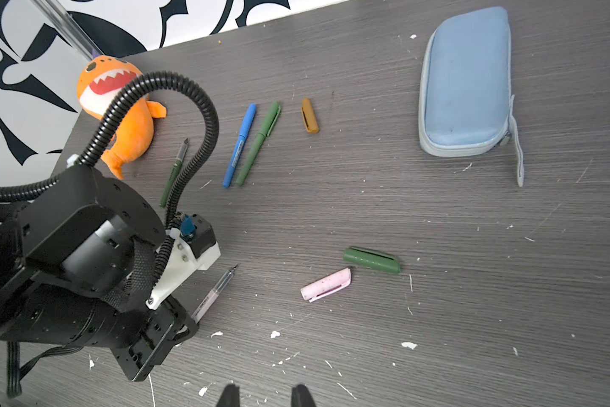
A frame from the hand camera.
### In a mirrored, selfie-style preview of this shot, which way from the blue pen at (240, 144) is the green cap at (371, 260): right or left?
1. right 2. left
2

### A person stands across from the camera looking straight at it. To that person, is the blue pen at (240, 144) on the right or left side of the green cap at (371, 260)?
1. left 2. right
2

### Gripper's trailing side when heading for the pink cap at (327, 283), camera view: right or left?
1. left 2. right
1

